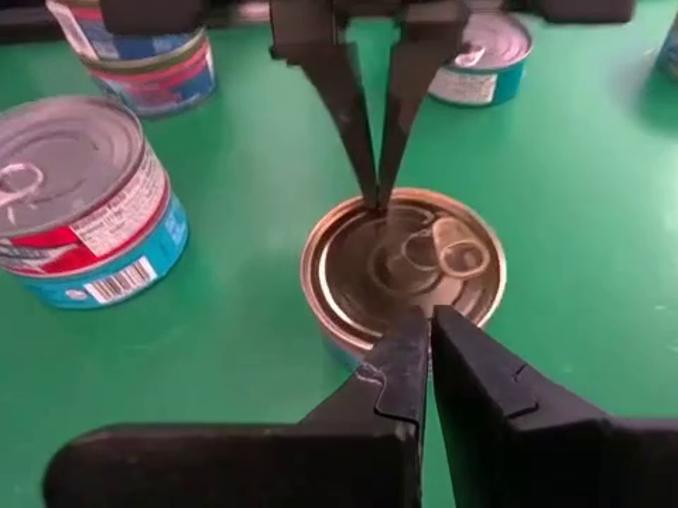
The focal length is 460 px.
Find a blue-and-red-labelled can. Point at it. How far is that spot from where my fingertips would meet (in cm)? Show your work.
Where the fingertips would meet: pixel (437, 329), depth ≈ 10.9 cm
Blue-and-red-labelled can: pixel (161, 83), depth ≈ 29.8 cm
Forward = object depth − fingertip depth = 29.8 − 10.9 = 18.9 cm
Right of the fingertips ≈ -16.1 cm
Down from the fingertips ≈ -12.7 cm
Straight-line distance = √(forward² + right² + down²) = √(18.9² + (-16.1)² + (-12.7)²) = 27.9 cm
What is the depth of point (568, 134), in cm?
31.5
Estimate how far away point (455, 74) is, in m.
0.314
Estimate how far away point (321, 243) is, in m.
0.195
